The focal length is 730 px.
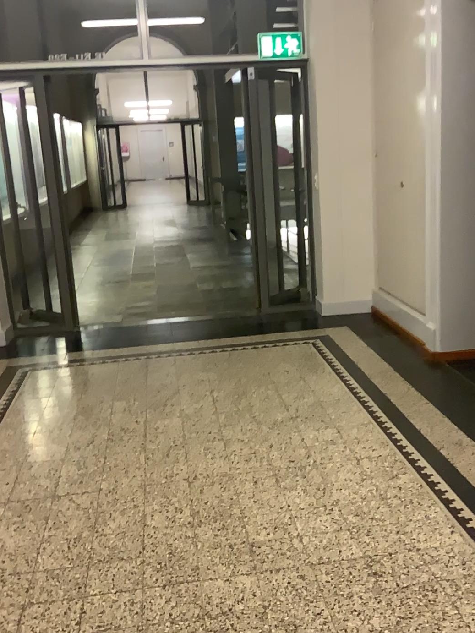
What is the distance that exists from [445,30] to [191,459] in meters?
2.94

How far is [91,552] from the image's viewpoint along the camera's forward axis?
2.81 meters

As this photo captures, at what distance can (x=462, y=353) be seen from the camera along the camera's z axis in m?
4.82

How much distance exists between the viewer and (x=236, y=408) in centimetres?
423

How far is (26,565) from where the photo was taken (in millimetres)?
2759

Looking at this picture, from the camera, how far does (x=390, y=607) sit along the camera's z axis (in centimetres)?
236

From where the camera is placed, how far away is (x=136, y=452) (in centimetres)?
369

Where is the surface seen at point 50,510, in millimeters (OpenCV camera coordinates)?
(-792, 827, 3163)

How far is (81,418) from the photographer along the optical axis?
4198 millimetres

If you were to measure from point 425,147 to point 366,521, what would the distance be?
263 cm

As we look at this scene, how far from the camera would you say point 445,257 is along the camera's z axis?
4668 mm

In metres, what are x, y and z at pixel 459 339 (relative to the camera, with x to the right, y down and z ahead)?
(1.48, 0.15, 4.82)

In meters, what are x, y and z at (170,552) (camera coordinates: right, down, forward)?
(-0.25, 0.88, 2.78)

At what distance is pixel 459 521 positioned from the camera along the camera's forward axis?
112 inches
